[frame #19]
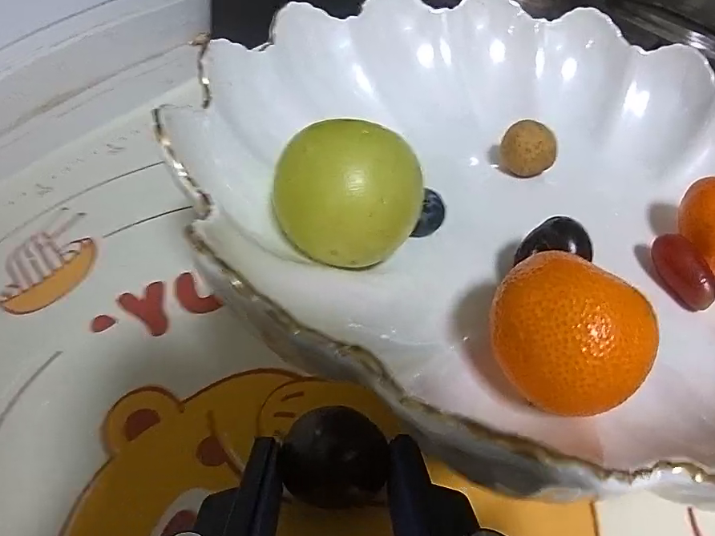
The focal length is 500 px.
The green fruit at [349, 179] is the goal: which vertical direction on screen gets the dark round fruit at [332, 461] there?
up
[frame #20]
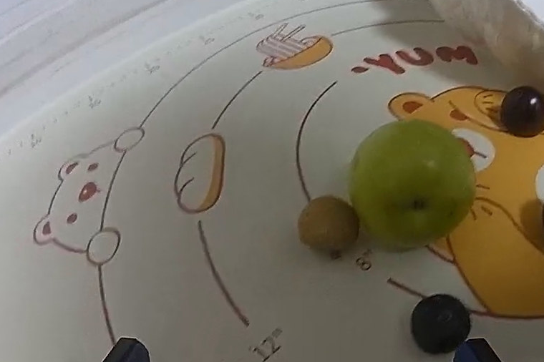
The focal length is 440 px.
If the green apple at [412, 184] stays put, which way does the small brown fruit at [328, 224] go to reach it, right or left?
right
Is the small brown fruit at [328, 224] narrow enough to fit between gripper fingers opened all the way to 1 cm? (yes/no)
No.
